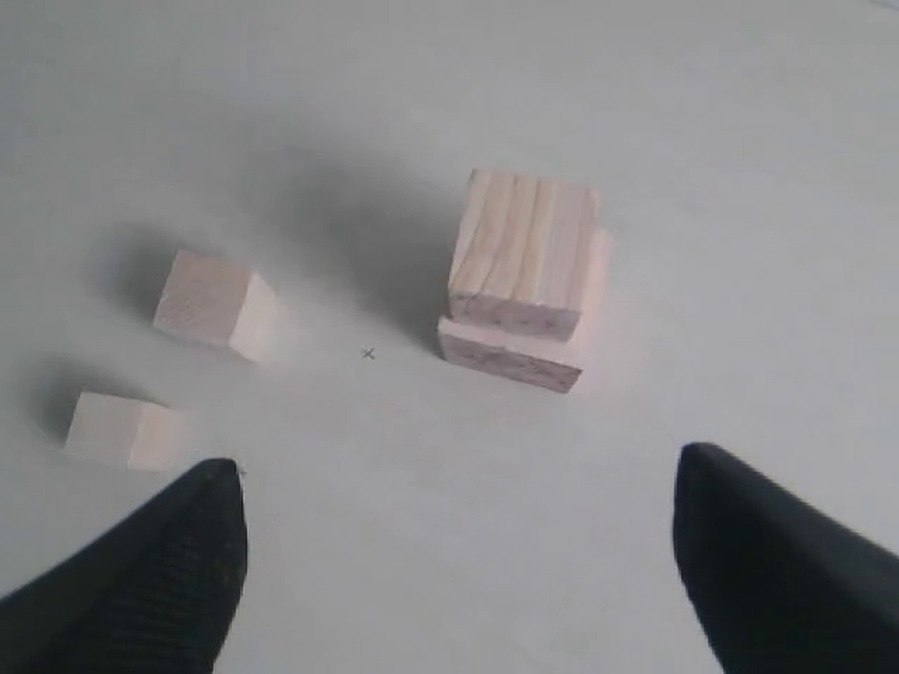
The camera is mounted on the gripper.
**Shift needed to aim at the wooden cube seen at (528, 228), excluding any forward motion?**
3.7 centimetres right, then 0.1 centimetres up

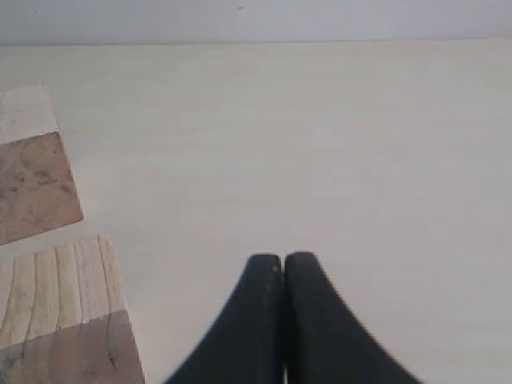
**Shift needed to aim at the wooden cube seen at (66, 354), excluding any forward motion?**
9.8 centimetres left, then 12.1 centimetres down

